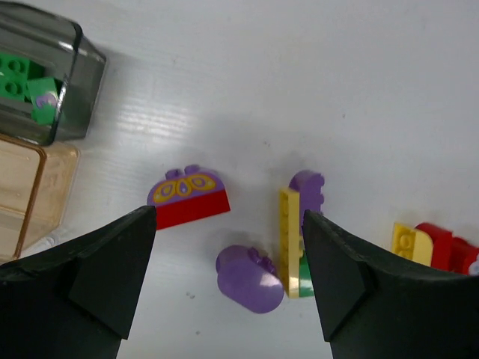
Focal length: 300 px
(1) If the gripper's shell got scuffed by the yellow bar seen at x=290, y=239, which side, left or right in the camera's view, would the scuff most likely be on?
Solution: right
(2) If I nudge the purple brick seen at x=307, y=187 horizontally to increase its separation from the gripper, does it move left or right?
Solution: right
